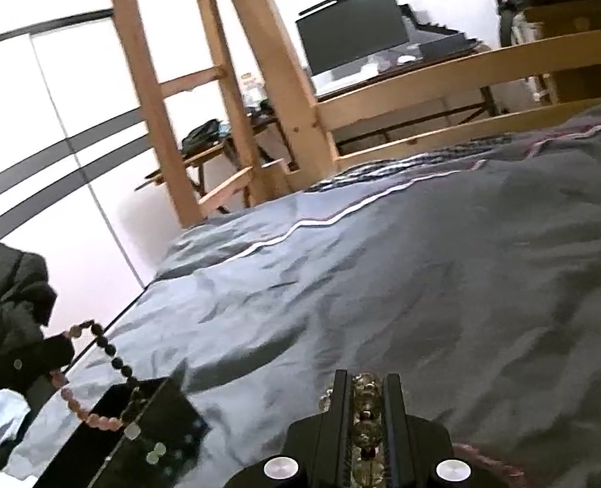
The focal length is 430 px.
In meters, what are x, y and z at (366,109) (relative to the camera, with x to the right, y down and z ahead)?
(0.142, -0.306, 0.927)

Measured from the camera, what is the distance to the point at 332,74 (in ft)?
6.503

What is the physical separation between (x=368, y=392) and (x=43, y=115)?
8.450 feet

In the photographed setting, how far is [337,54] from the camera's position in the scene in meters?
1.928

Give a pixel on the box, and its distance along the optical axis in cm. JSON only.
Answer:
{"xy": [119, 453], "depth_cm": 31.0}

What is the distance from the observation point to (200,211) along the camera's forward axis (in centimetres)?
88.5

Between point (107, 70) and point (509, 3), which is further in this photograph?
point (107, 70)

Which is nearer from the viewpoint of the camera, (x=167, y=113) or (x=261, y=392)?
(x=261, y=392)

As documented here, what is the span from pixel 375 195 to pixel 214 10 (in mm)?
659

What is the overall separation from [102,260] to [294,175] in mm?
1688

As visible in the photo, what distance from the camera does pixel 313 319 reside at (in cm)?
44.0

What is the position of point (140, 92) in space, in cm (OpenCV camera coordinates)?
(-32.3, -30.1, 77.0)

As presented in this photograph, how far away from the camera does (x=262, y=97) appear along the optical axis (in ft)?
7.562

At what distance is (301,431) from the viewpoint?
0.306ft

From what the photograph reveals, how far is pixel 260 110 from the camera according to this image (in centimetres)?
197.5

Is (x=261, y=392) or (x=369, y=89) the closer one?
(x=261, y=392)

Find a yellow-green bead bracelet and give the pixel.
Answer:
[366,447]

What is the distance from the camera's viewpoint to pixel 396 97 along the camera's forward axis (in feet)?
2.899

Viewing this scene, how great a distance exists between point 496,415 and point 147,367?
44.5 centimetres
